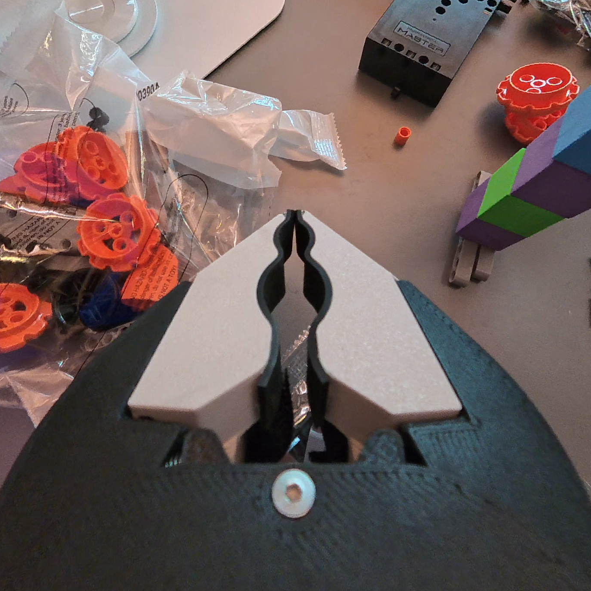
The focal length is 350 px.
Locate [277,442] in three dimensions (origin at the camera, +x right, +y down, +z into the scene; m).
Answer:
(-0.008, 0.065, 0.168)

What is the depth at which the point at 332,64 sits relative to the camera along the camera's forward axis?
212 mm

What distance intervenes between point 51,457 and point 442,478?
0.203 ft

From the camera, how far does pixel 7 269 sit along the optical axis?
0.540 ft

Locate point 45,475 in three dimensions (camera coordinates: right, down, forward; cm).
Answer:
(-3.9, 2.8, 5.9)

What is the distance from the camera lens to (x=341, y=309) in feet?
0.285

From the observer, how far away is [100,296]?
0.163 m

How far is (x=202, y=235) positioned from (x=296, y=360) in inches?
3.06

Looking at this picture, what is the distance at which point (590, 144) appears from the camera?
0.336ft

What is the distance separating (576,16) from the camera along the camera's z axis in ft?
0.668

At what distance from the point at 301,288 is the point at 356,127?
107 millimetres

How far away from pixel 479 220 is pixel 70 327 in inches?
7.80

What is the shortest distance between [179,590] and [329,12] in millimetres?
292

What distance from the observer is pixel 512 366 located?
18.4cm

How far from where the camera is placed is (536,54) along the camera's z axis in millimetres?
217

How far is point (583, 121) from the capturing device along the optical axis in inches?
4.06

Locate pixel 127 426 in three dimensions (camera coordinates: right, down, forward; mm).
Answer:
(-30, 22, 65)

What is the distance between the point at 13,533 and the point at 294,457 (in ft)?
0.422
